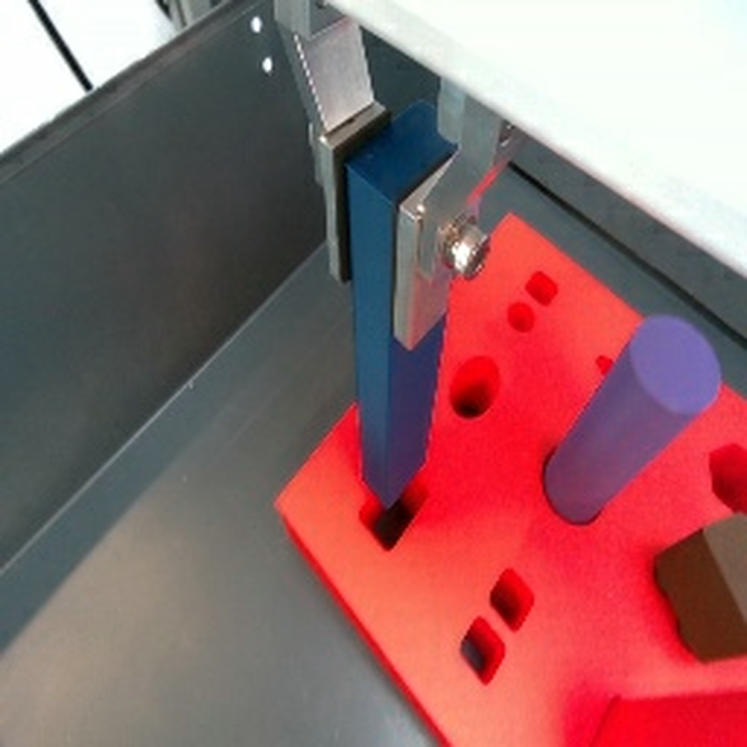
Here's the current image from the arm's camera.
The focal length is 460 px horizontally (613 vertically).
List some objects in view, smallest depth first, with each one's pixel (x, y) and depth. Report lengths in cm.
1. purple cylinder: [666, 377]; 16.7 cm
2. brown hexagonal block: [704, 576]; 19.8 cm
3. red board with holes: [500, 620]; 22.8 cm

